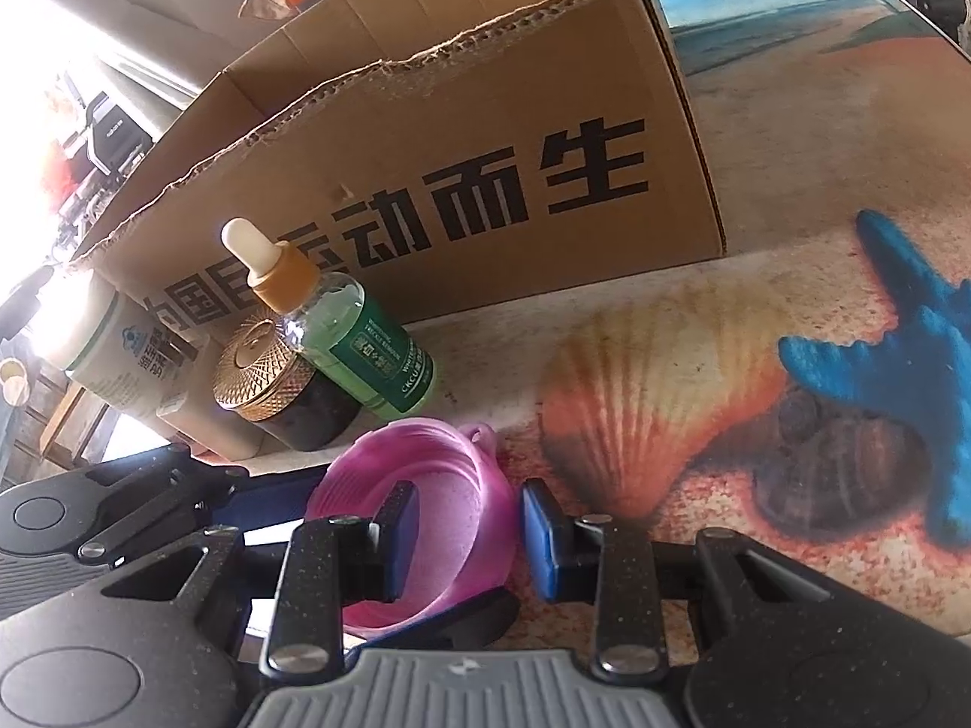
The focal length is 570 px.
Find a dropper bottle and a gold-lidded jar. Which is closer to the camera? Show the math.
Dropper bottle: at (337, 325), depth: about 18.6 cm
Gold-lidded jar: at (267, 383), depth: about 20.7 cm
Comparison: 18.6 < 20.7
Closer to the camera: dropper bottle
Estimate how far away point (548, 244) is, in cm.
19.4
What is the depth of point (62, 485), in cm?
14.9
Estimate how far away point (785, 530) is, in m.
0.13
